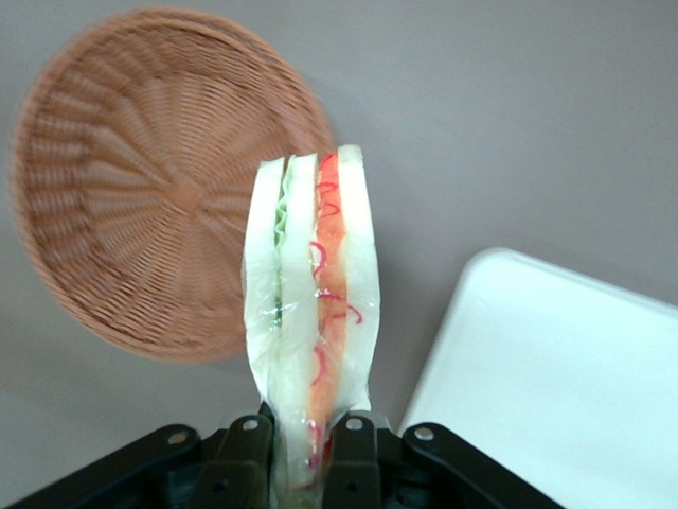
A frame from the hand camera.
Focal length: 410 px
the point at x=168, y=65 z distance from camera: 0.363 m
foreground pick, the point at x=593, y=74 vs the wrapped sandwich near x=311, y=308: The wrapped sandwich near x=311, y=308
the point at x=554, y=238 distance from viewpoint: 0.372 m
